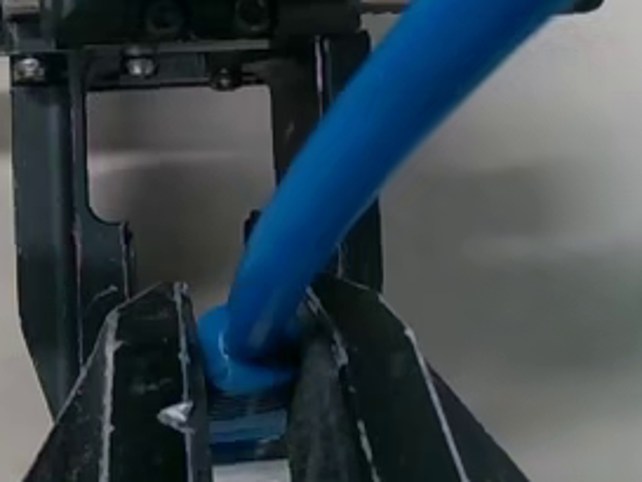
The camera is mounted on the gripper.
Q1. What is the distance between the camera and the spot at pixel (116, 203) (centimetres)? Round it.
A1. Close to 15cm.

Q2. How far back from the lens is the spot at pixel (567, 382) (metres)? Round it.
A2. 0.15m from the camera.

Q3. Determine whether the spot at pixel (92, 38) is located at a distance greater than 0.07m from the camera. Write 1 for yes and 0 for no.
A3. 1

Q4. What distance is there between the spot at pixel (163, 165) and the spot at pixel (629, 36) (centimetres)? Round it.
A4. ~9cm

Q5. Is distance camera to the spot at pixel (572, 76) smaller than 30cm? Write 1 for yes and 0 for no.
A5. 1

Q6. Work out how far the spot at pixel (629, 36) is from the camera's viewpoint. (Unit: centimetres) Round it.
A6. 18cm, roughly.

